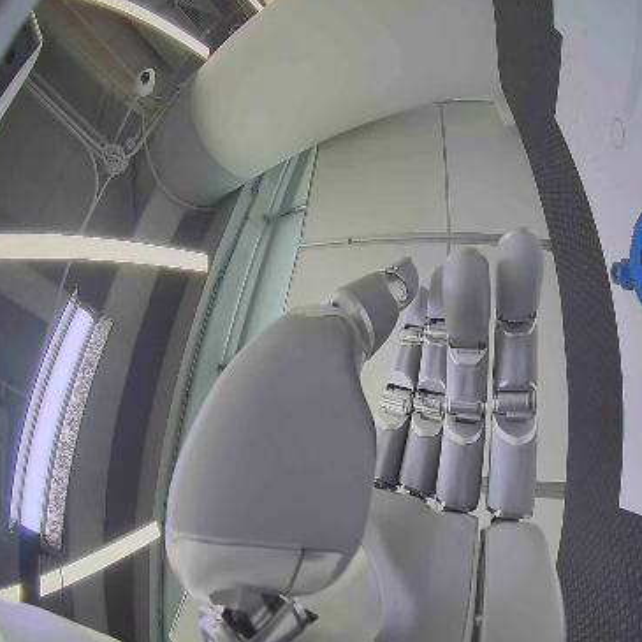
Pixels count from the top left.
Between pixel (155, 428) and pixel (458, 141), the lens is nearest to pixel (458, 141).
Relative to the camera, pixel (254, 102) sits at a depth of 111 cm.
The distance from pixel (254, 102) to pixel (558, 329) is 173 cm.
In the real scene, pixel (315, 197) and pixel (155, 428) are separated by 179 cm, point to point.
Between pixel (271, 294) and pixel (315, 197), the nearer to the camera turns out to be pixel (315, 197).
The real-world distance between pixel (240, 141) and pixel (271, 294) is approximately 94 cm.
